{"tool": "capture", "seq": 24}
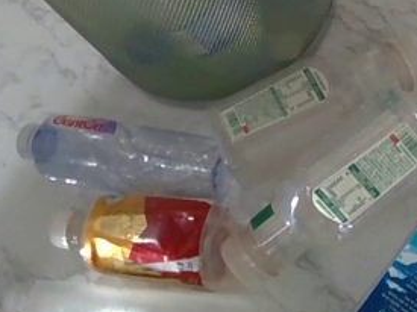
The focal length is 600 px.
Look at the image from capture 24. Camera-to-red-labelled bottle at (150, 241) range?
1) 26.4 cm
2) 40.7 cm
2
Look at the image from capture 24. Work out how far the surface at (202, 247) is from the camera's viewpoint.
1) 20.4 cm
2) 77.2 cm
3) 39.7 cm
3
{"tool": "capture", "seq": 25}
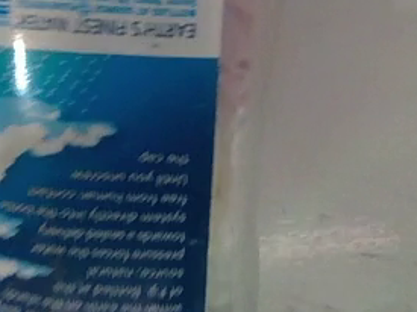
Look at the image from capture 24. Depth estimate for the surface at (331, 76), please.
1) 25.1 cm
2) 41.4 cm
2
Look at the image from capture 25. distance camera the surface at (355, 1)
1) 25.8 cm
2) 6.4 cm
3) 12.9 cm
3
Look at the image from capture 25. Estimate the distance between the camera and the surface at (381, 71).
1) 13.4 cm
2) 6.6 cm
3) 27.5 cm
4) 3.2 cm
1
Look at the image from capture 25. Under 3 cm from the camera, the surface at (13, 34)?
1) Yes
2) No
2
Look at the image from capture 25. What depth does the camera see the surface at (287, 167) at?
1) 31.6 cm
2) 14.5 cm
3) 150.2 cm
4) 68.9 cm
2
